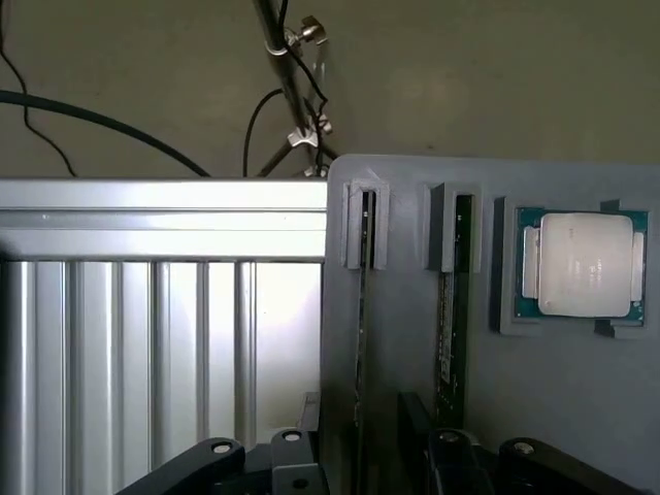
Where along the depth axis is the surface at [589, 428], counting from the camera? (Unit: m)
Estimated at 0.178 m.
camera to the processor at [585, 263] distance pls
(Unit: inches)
Roughly 6.4 in.
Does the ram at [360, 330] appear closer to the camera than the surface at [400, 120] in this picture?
yes
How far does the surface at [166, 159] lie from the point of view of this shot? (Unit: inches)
I'd estimate 40.9 in.
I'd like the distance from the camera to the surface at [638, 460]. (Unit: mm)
I'd estimate 177 mm.
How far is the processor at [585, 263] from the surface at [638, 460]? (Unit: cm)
About 9.4 cm, straight-line.
